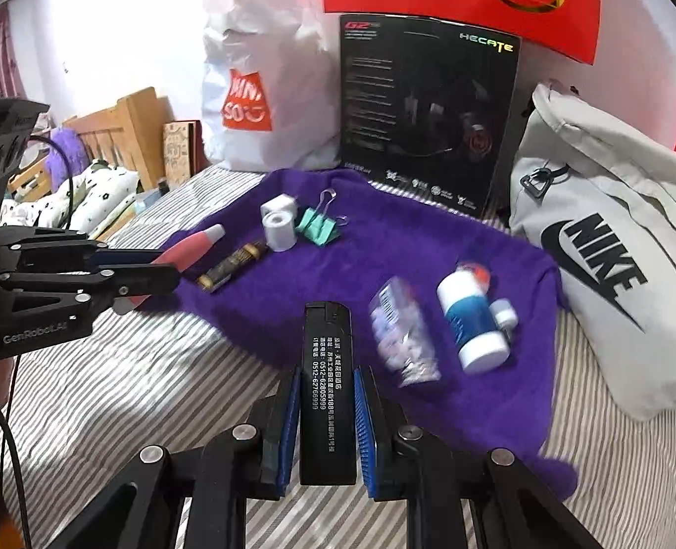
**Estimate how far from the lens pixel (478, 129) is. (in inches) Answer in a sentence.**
Relative to the camera, pixel (478, 129) sits at a depth of 11.2 inches.

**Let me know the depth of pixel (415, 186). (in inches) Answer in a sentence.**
The camera is separated from pixel (415, 186) by 15.0 inches.

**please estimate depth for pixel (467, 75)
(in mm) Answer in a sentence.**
The depth of pixel (467, 75) is 251 millimeters.

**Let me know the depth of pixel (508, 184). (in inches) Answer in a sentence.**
The range from the camera to pixel (508, 184) is 13.5 inches.

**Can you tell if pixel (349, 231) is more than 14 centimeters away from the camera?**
Yes

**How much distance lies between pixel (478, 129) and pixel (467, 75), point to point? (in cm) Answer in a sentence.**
A string stretched from pixel (478, 129) to pixel (467, 75) would measure 6.2 centimeters.

